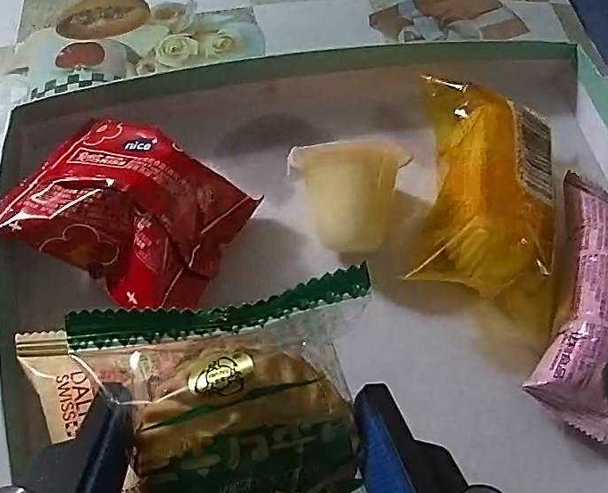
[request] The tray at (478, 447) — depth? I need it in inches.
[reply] 7.9 inches
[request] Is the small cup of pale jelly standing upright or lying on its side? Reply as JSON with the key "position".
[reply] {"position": "upright"}
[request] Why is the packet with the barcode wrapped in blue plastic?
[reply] The packet with the barcode is wrapped in yellow plastic, not blue.
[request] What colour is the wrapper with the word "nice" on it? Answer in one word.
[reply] Red
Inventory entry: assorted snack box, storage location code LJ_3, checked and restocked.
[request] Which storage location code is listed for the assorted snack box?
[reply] Location code LJ_3
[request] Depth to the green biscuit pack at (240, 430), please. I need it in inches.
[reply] 4.1 inches
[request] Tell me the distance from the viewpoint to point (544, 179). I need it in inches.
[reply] 8.3 inches
